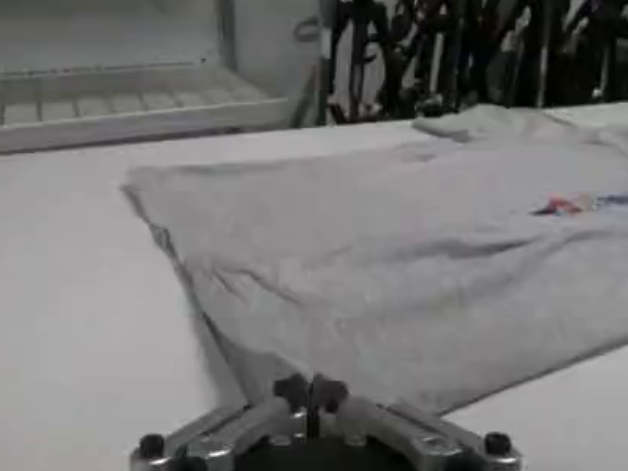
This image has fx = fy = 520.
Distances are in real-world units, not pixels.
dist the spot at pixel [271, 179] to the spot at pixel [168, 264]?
About 15.5 centimetres apart.
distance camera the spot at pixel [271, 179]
About 46.5 centimetres.
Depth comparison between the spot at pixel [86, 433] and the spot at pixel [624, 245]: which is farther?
My answer is the spot at pixel [624, 245].
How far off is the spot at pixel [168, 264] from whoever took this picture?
The spot at pixel [168, 264] sits about 33.8 centimetres away.
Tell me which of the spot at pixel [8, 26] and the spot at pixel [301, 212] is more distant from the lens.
The spot at pixel [8, 26] is farther.
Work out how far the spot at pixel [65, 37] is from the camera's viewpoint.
I'd say 109.8 centimetres.
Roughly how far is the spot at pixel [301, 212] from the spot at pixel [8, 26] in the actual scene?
They're about 97.2 centimetres apart.
